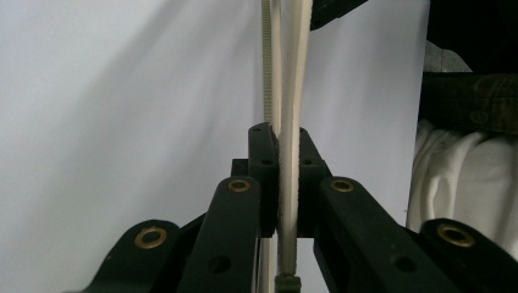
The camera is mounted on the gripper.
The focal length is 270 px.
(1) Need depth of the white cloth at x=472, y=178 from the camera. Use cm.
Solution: 23.9 cm
